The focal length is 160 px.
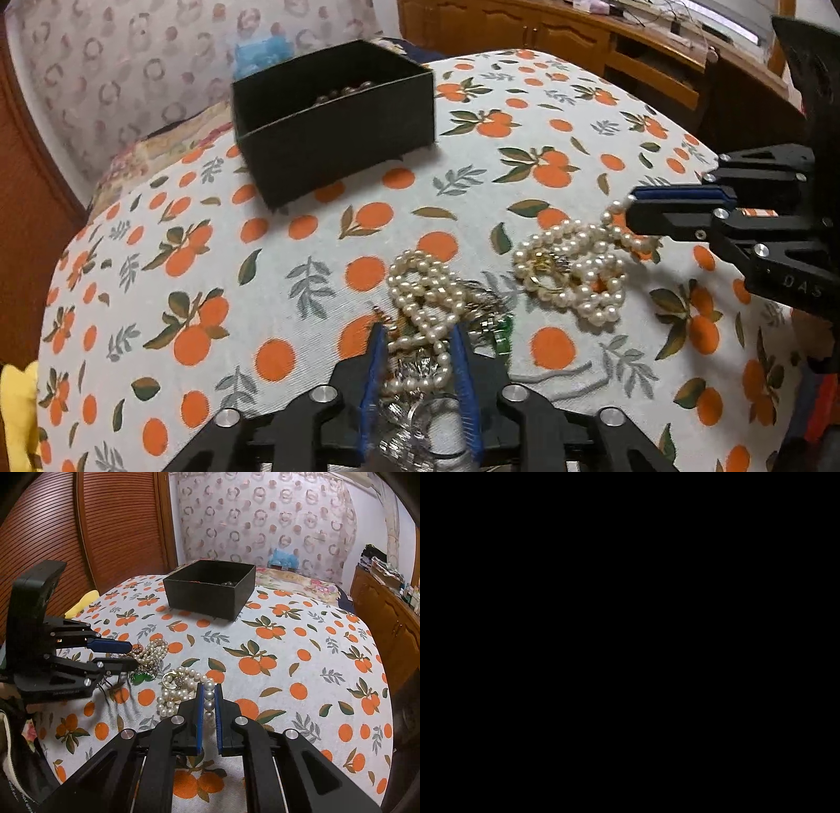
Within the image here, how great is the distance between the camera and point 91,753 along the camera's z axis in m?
0.105

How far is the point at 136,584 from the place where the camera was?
409 millimetres

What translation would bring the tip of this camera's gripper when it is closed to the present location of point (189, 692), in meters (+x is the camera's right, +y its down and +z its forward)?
(-0.020, 0.006, 0.025)

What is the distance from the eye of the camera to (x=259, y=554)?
5.677 ft

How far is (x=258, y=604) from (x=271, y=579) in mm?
1011

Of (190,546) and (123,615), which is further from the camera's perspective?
(190,546)

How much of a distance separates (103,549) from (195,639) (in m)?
0.967

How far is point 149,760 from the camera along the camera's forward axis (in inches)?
1.99

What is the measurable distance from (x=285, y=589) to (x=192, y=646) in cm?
102.4

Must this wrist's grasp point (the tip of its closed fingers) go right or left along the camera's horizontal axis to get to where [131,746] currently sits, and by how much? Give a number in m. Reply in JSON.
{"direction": "left", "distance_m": 0.036}

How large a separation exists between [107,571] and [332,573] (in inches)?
89.15

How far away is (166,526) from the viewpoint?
1079 mm

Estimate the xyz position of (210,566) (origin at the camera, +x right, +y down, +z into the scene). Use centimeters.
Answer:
(0.4, -17.7, 31.8)

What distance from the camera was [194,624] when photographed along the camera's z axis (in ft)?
0.797

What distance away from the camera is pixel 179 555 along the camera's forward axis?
213.4 centimetres

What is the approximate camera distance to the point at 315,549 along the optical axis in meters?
1.332

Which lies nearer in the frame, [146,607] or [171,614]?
[171,614]

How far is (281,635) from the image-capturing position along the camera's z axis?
212mm

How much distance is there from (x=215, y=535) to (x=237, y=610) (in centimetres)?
208.2

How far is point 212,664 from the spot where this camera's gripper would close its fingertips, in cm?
6.0

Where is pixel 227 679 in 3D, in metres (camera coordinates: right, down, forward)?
(0.019, 0.033, 0.169)

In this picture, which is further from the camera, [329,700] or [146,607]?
[146,607]

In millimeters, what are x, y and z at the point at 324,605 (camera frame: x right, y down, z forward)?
(242, -91, 266)

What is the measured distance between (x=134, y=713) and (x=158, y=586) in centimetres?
31.5

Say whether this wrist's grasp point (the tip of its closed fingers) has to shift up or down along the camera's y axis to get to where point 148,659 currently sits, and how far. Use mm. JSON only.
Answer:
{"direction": "up", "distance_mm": 24}

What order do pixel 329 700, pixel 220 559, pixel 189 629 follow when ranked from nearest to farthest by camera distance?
pixel 329 700, pixel 189 629, pixel 220 559

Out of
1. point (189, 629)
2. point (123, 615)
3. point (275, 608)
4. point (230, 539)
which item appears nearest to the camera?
point (189, 629)
